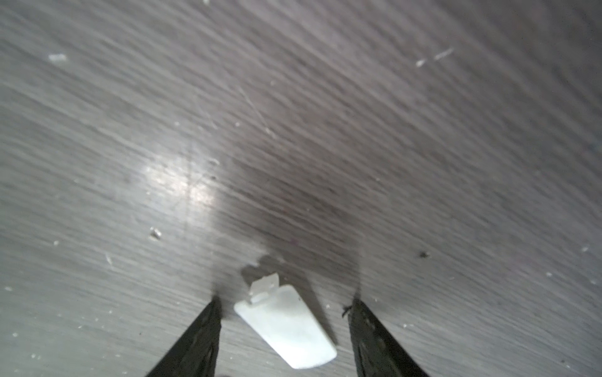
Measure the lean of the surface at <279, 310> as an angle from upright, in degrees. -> 87
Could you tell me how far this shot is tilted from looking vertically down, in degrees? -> 26
